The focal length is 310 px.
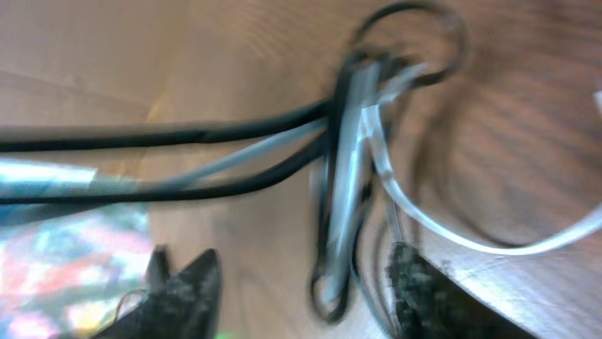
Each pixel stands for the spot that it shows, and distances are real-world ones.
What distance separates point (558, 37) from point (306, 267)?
223 mm

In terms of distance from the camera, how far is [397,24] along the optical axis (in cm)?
22.2

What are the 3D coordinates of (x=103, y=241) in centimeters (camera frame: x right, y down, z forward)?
(-58.5, 22.1, 91.2)

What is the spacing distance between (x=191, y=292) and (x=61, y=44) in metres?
0.793

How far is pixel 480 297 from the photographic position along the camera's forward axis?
156 millimetres

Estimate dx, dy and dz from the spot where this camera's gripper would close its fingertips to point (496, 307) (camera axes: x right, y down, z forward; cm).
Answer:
(9.8, 3.4, 5.5)

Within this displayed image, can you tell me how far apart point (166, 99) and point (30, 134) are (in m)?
0.315

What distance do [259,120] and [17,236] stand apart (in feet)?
2.788

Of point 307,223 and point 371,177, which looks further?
point 307,223

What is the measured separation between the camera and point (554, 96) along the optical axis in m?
0.144

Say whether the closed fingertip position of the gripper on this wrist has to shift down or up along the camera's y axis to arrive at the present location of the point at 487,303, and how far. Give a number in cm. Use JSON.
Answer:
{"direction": "down", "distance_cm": 3.4}

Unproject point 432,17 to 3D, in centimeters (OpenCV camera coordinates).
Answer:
(8.9, -10.0, 20.1)

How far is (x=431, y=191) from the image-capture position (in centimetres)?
18.4

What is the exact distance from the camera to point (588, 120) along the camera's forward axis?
133mm

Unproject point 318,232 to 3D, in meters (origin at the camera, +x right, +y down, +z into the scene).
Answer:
(0.017, 0.054, 0.256)

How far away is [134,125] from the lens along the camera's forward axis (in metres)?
0.785

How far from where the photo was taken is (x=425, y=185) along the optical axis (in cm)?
18.8

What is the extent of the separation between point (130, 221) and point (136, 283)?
10.60 inches

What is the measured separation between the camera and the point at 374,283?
20.6 centimetres

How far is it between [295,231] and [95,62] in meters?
0.671

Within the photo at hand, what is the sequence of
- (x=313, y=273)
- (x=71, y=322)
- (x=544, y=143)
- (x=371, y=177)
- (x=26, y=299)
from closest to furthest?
(x=544, y=143) < (x=371, y=177) < (x=313, y=273) < (x=26, y=299) < (x=71, y=322)

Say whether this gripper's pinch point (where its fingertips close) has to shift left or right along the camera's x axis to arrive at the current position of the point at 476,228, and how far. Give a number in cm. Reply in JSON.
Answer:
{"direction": "right", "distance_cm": 9.5}

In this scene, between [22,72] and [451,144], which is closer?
[451,144]

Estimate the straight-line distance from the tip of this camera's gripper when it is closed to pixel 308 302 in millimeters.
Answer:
177

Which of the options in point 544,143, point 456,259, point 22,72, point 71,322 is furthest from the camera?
point 71,322

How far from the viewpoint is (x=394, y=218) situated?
0.202 metres

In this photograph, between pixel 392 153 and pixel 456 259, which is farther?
pixel 392 153
